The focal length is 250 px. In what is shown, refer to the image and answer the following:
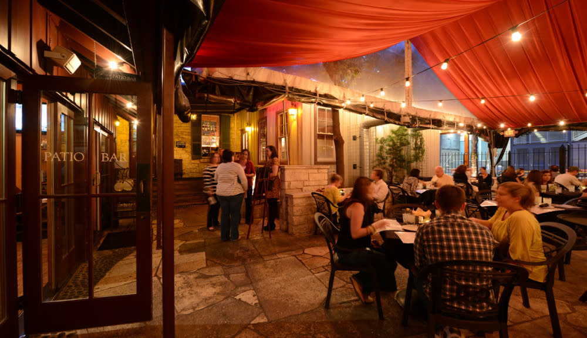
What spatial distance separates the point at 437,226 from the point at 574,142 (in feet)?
75.9

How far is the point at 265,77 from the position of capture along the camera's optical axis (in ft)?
16.6

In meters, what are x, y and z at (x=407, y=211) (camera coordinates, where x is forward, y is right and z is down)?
(3.67, 1.64, 0.62)

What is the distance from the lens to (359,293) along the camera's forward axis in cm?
271

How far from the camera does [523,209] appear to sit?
7.35ft

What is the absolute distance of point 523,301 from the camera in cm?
264

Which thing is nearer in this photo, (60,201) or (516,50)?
(60,201)

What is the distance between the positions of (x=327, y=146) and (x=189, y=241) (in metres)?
5.72

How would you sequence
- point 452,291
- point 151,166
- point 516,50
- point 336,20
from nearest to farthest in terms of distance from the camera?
point 452,291
point 151,166
point 336,20
point 516,50

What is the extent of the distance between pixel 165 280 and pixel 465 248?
2.07m

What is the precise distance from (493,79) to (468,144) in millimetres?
6946

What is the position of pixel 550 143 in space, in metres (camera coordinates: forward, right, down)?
(18.59, 18.77, -1.84)

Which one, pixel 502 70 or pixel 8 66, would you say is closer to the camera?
pixel 8 66

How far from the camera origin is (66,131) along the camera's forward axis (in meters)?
2.88

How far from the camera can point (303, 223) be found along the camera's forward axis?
5.17 m

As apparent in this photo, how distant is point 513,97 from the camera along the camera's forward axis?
25.2 ft

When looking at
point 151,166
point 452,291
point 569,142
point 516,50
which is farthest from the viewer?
point 569,142

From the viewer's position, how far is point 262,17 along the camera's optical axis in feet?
8.31

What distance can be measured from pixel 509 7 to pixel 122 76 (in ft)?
21.7

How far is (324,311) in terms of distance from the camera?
2559mm

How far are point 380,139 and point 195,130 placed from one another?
26.1 ft

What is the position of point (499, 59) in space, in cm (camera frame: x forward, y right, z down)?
(598, 483, -256)

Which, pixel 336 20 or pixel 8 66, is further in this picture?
pixel 336 20
